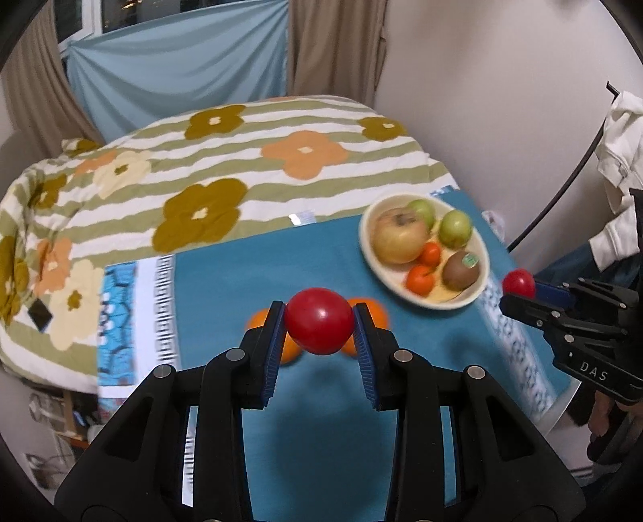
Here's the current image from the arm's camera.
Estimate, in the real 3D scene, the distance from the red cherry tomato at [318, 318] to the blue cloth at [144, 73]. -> 61.1 in
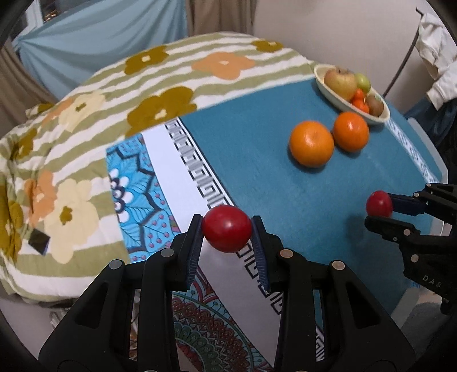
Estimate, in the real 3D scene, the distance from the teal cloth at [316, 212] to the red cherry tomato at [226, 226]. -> 5.2 in
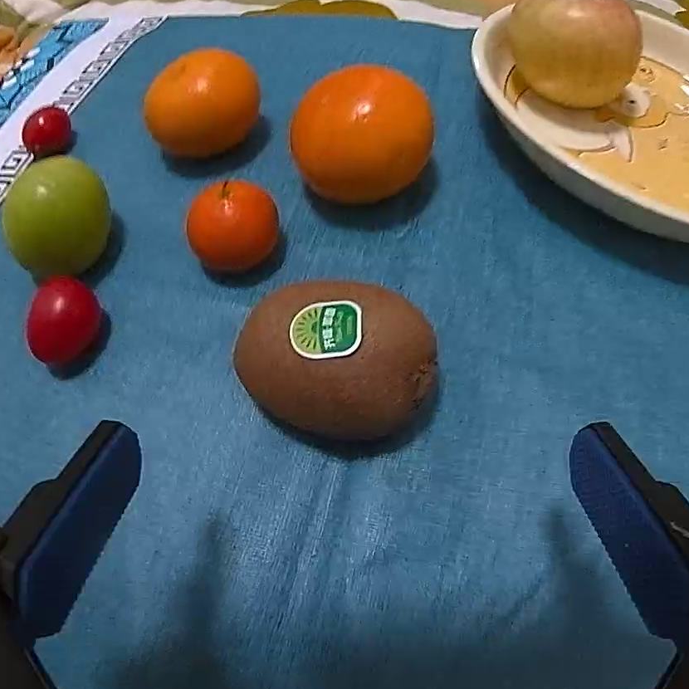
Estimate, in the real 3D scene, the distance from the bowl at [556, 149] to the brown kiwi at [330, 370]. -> 4.9 in
